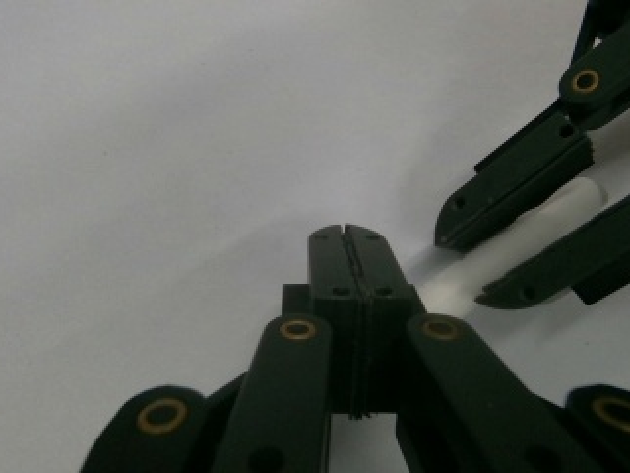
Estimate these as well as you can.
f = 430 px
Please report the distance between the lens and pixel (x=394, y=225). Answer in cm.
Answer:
12.8
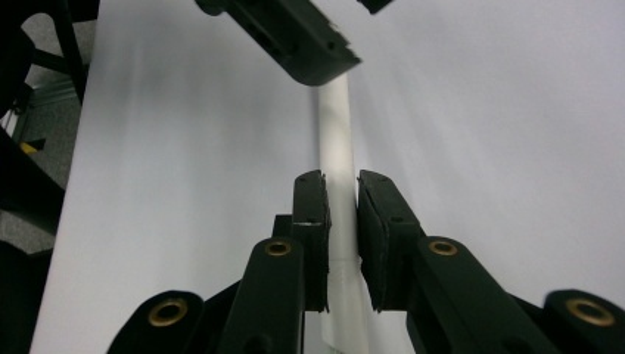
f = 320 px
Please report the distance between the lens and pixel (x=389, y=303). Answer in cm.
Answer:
7.4
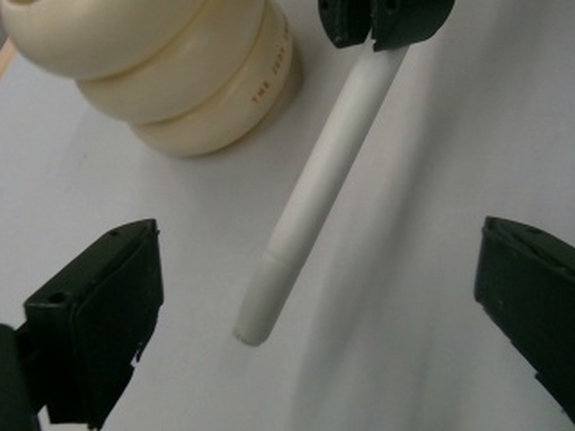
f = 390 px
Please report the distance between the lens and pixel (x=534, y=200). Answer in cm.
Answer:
14.1
